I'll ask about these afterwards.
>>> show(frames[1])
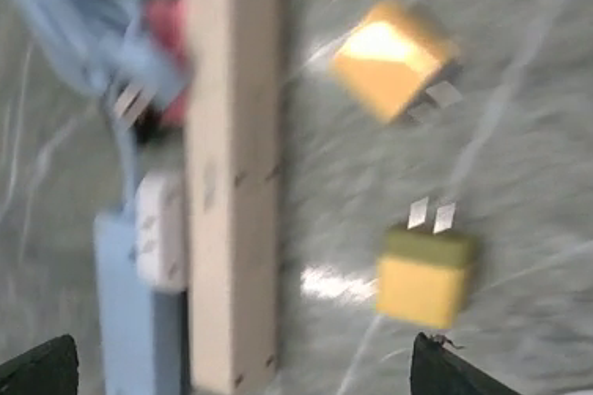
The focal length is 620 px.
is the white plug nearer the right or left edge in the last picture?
left
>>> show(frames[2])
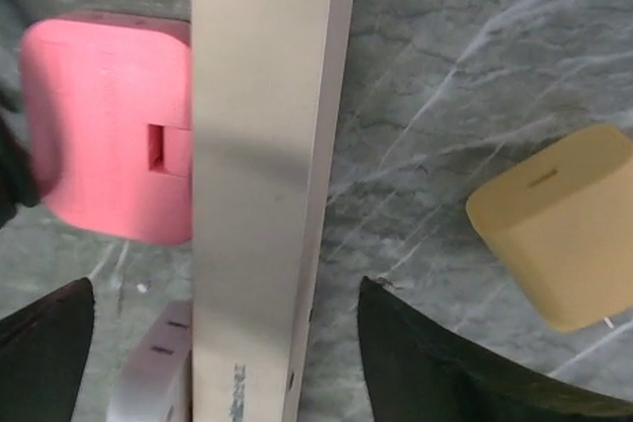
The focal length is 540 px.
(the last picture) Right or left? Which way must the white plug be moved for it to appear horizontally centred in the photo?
right
